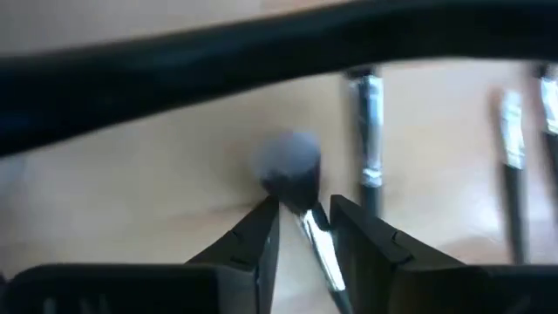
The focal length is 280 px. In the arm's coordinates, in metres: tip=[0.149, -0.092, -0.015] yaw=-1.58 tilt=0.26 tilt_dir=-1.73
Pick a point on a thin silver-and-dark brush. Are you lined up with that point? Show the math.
Thin silver-and-dark brush: at (300, 188)
Where the gripper would land: (297, 193)
Error right in the picture ≈ 0.002 m
Error up in the picture ≈ 0.002 m
Picture right, in the arm's axes = (cos(yaw), sin(yaw)) = (cos(-1.58), sin(-1.58)) = (-0.009, -1.000)
Picture up, in the arm's axes = (-sin(yaw), cos(yaw)) = (1.000, -0.009)
Move = error right · picture right + error up · picture up = 0.002 · (-0.009, -1.000) + 0.002 · (1.000, -0.009) = (0.002, -0.002) m
Target = tip + move = (0.149, -0.092) + (0.002, -0.002) = (0.151, -0.094) m
Length of the move = √(0.002² + (-0.002)²) = 0.003 m
Lined up (within 0.02 m)? 0.003 < 0.02, so yes
